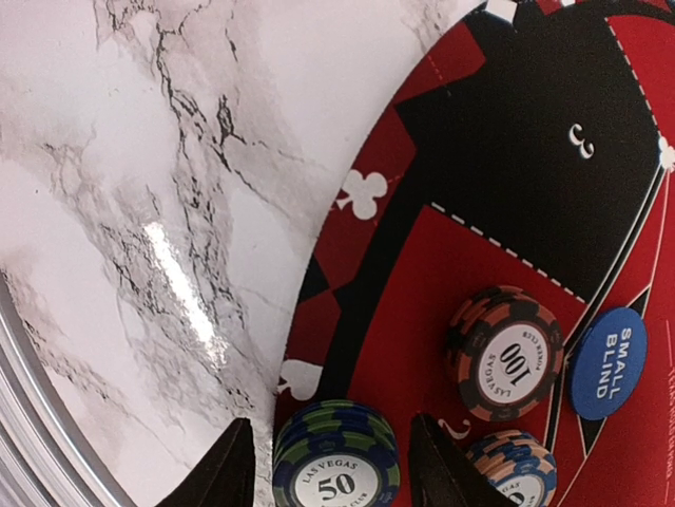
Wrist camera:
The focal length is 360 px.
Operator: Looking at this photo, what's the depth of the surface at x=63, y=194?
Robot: I'd say 102 millimetres.
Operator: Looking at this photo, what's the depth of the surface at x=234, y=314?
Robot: I'd say 107 millimetres.
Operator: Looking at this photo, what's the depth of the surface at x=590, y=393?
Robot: I'd say 112 millimetres.
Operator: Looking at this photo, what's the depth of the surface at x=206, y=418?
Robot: I'd say 108 millimetres.
